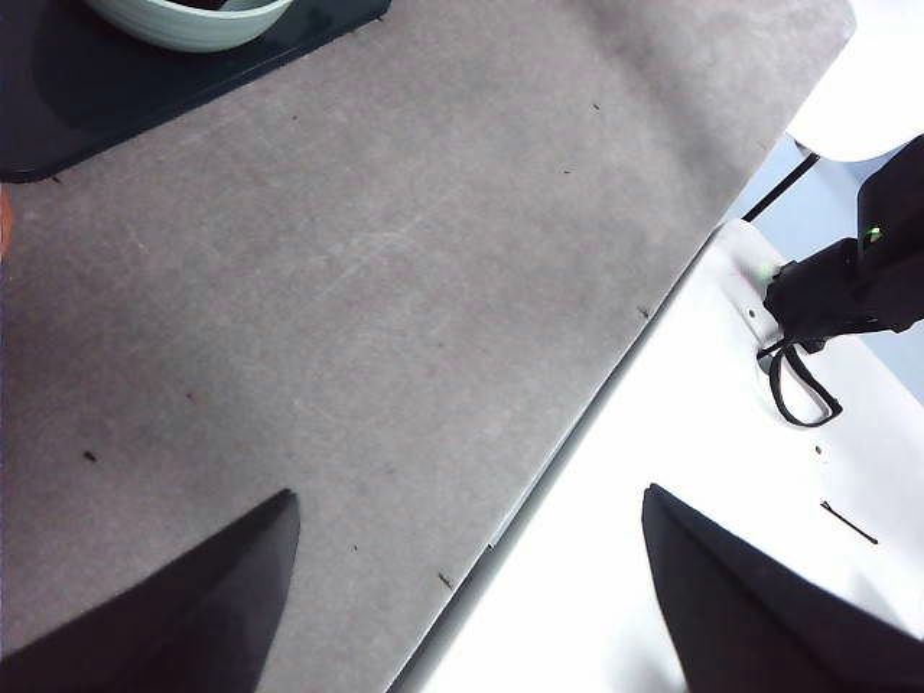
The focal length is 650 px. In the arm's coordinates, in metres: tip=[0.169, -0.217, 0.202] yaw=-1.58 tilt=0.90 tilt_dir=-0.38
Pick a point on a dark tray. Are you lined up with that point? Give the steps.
Dark tray: pixel (84, 87)
Spot straight below the gripper: (290, 597)
Gap right in the picture: about -0.123 m
Gap up in the picture: about 0.210 m
Picture right, in the arm's axes = (cos(yaw), sin(yaw)) = (cos(-1.58), sin(-1.58)) = (-0.009, -1.000)
Picture up, in the arm's axes = (-sin(yaw), cos(yaw)) = (1.000, -0.009)
Move = gap right * picture right + gap up * picture up = -0.123 * (-0.009, -1.000) + 0.210 * (1.000, -0.009) = (0.211, 0.121) m
New position = tip + move = (0.169, -0.217) + (0.211, 0.121) = (0.380, -0.096) m
Distance to move = sqrt(0.211^2 + 0.121^2) = 0.243 m
Lined up (within 0.02 m)? 0.243 >= 0.02, so no
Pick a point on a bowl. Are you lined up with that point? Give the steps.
Bowl: pixel (162, 22)
Spot straight below the gripper: (290, 597)
Gap right in the picture: about -0.093 m
Gap up in the picture: about 0.219 m
Picture right, in the arm's axes = (cos(yaw), sin(yaw)) = (cos(-1.58), sin(-1.58)) = (-0.009, -1.000)
Picture up, in the arm's axes = (-sin(yaw), cos(yaw)) = (1.000, -0.009)
Move = gap right * picture right + gap up * picture up = -0.093 * (-0.009, -1.000) + 0.219 * (1.000, -0.009) = (0.220, 0.091) m
New position = tip + move = (0.169, -0.217) + (0.220, 0.091) = (0.389, -0.126) m
Distance to move = sqrt(0.220^2 + 0.091^2) = 0.238 m
Lined up (within 0.02 m)? 0.238 >= 0.02, so no
